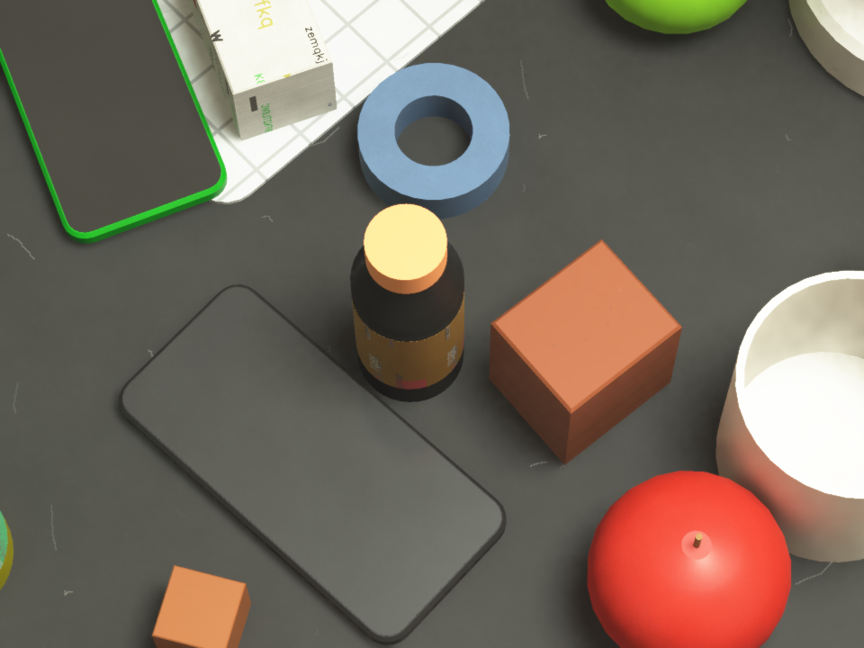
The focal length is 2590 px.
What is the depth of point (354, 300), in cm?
96.8
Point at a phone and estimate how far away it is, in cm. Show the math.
Position in the image: (313, 463)
Edge pixels: (174, 336), (453, 587)
Apparent size = √((453 − 174)² + (587 − 336)²) = 375 px
Actual size ≈ 15.2 cm
Depth = focal length × actual size / apparent size = 2590 × 15.2 / 375 = 105.0 cm
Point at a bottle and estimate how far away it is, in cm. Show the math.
Position in the image: (408, 305)
Edge pixels: (352, 303), (463, 303)
Apparent size = 463 − 352 = 111 px
Actual size ≈ 4.2 cm
Depth = focal length × actual size / apparent size = 2590 × 4.2 / 111 = 98.0 cm
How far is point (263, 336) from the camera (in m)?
1.033
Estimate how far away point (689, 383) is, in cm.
103.3
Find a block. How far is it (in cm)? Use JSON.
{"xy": [583, 351], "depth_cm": 97.2}
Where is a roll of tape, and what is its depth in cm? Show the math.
Position in the image: (439, 100)
Edge pixels: (358, 140), (508, 140)
Apparent size = 508 − 358 = 150 px
Actual size ≈ 6.1 cm
Depth = focal length × actual size / apparent size = 2590 × 6.1 / 150 = 105.3 cm
